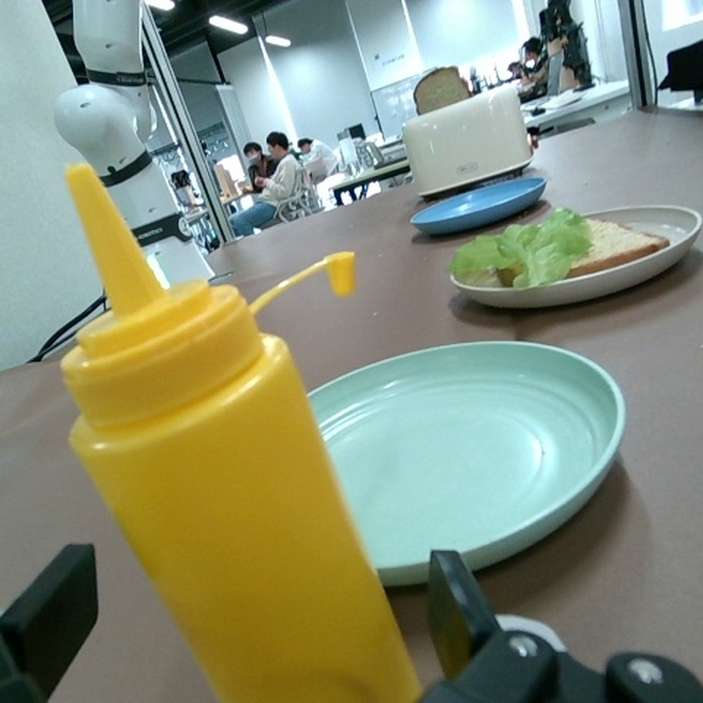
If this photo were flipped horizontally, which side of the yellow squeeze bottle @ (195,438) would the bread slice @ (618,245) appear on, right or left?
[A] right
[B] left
B
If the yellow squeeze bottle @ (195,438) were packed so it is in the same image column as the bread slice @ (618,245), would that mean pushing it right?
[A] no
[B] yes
B
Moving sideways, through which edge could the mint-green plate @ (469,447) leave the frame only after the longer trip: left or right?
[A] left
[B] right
A
